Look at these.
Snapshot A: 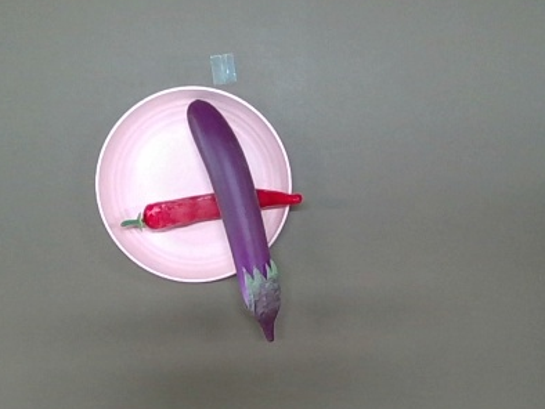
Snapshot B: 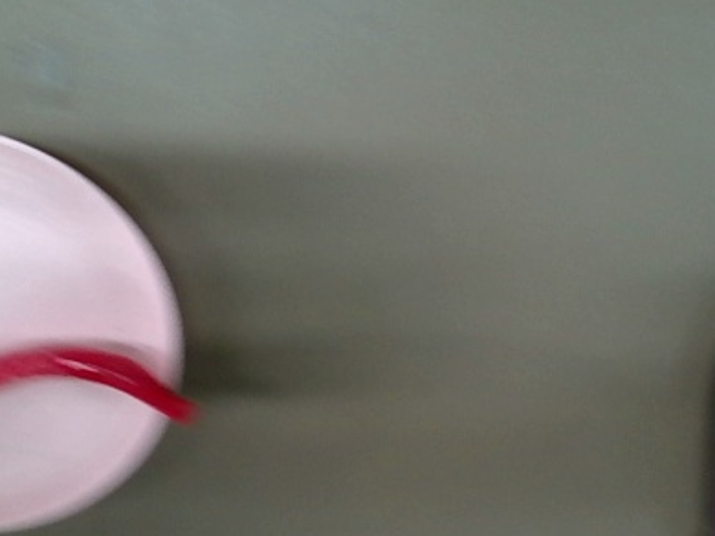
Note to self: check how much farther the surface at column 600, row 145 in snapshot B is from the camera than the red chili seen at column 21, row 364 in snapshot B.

53 millimeters

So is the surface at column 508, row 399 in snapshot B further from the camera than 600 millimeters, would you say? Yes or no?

no

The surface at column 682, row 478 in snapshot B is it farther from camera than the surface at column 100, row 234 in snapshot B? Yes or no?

yes

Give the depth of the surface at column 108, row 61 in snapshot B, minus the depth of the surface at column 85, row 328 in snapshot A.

-253 millimeters

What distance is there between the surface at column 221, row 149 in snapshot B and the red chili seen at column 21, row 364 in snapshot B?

141 millimeters

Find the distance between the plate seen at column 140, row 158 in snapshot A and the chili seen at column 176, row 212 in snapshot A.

68 millimeters

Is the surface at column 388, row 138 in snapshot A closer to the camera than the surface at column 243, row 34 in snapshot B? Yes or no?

no

